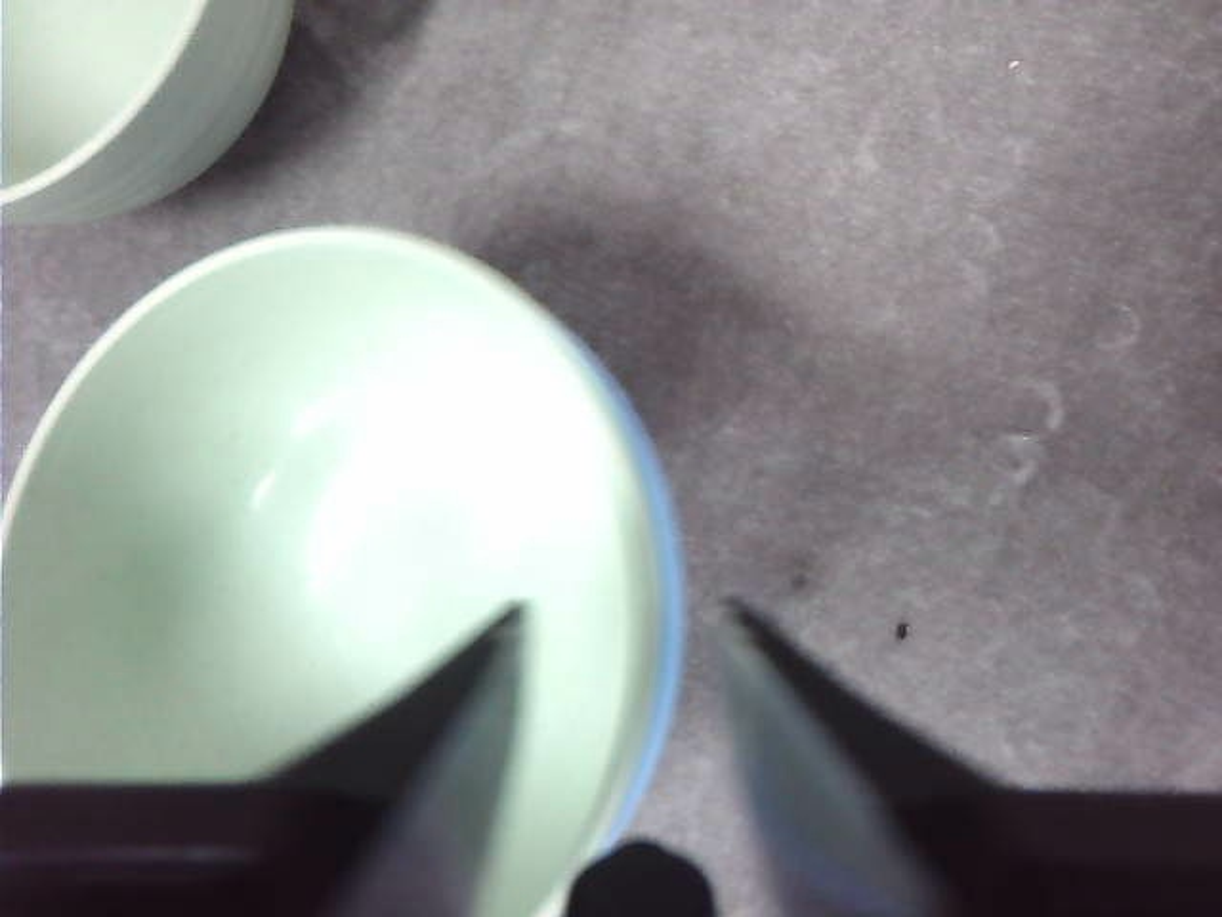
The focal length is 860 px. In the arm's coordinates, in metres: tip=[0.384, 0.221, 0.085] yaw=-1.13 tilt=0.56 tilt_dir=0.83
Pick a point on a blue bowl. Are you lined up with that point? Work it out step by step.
Blue bowl: pixel (671, 556)
Going straight down, the gripper lands at: (659, 615)
Gap right in the picture ≈ 0.003 m
Gap up in the picture ≈ 0.011 m
Picture right, in the arm's axes = (cos(yaw), sin(yaw)) = (cos(-1.13), sin(-1.13)) = (0.427, -0.904)
Picture up, in the arm's axes = (-sin(yaw), cos(yaw)) = (0.904, 0.427)
Move = gap right · picture right + gap up · picture up = 0.003 · (0.427, -0.904) + 0.011 · (0.904, 0.427) = (0.011, 0.002) m
New position = tip + move = (0.384, 0.221) + (0.011, 0.002) = (0.395, 0.223) m
Distance to move = √(0.011² + 0.002²) = 0.011 m
Lined up (within 0.02 m)? 0.011 < 0.02, so yes
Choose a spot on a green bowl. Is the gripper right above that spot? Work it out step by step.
Green bowl: pixel (323, 535)
Going straight down, the gripper lands at: (659, 615)
Gap right in the picture ≈ -0.092 m
Gap up in the picture ≈ 0.017 m
Picture right, in the arm's axes = (cos(yaw), sin(yaw)) = (cos(-1.13), sin(-1.13)) = (0.427, -0.904)
Picture up, in the arm's axes = (-sin(yaw), cos(yaw)) = (0.904, 0.427)
Move = gap right · picture right + gap up · picture up = -0.092 · (0.427, -0.904) + 0.017 · (0.904, 0.427) = (-0.024, 0.090) m
New position = tip + move = (0.384, 0.221) + (-0.024, 0.090) = (0.360, 0.311) m
Distance to move = √((-0.024)² + 0.090²) = 0.093 m
Lined up (within 0.02 m)? 0.093 ≥ 0.02, so no
